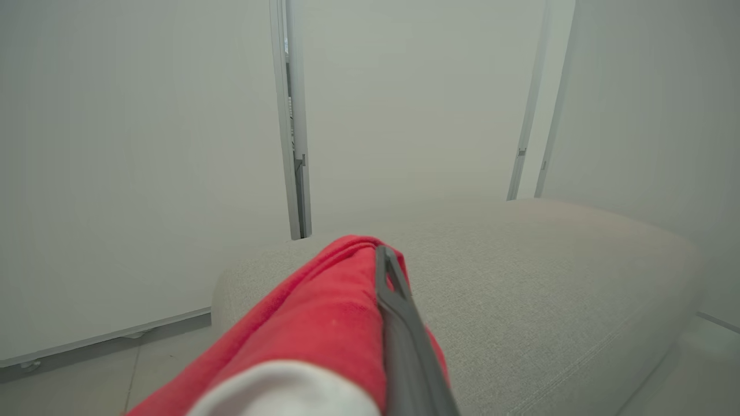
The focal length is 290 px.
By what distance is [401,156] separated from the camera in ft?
3.467

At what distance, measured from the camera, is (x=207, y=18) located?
642 mm

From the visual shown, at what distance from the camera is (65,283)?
64.3cm

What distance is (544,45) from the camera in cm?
112.1

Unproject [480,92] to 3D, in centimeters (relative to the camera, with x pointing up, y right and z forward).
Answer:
(46.8, 45.6, 114.5)

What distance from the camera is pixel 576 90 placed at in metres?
0.999

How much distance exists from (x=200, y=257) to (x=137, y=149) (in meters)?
0.319

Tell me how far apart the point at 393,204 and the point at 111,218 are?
2.751ft

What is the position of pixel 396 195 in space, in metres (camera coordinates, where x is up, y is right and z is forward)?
(0.048, 0.111, 1.102)

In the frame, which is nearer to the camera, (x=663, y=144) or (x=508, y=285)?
(x=508, y=285)

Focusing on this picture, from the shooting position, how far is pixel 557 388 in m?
0.294

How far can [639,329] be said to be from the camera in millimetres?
392

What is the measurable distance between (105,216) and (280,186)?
0.414 m

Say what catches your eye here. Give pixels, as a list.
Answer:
- red garment [324,323]

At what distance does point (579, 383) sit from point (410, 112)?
888 mm

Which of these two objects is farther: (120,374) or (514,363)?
(120,374)

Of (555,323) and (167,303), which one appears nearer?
(555,323)

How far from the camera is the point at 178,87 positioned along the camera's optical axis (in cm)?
65.3
